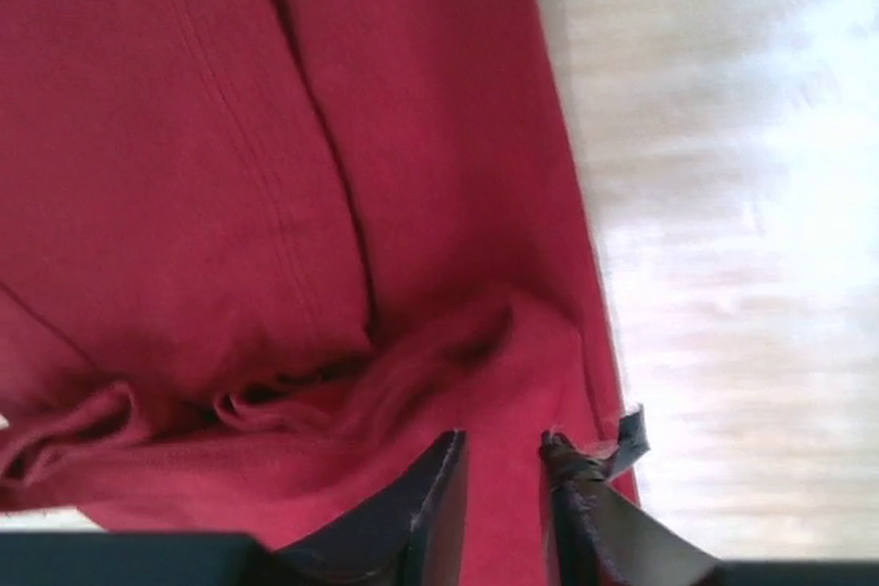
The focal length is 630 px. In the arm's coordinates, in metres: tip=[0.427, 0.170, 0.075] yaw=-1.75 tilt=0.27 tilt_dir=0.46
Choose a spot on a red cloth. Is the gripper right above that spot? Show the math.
Red cloth: at (295, 253)
Spot straight below the gripper: (527, 344)
Offset right in the picture ≈ -0.071 m
Offset up in the picture ≈ 0.020 m
Picture right, in the arm's axes = (cos(yaw), sin(yaw)) = (cos(-1.75), sin(-1.75)) = (-0.178, -0.984)
Picture up, in the arm's axes = (-sin(yaw), cos(yaw)) = (0.984, -0.178)
Move = offset right × picture right + offset up × picture up = -0.071 × (-0.178, -0.984) + 0.020 × (0.984, -0.178) = (0.032, 0.066) m
Target = tip + move = (0.427, 0.170) + (0.032, 0.066) = (0.459, 0.236) m
Distance to move = √(0.032² + 0.066²) = 0.073 m
Lined up (within 0.02 m)? 0.073 ≥ 0.02, so no
